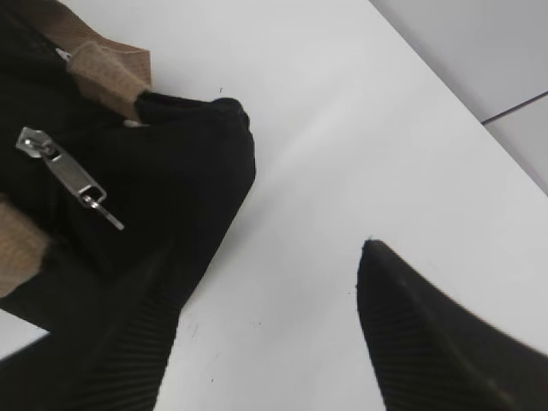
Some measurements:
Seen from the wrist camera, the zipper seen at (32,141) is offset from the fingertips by 3 in to the left.
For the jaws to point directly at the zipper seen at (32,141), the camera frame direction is up.
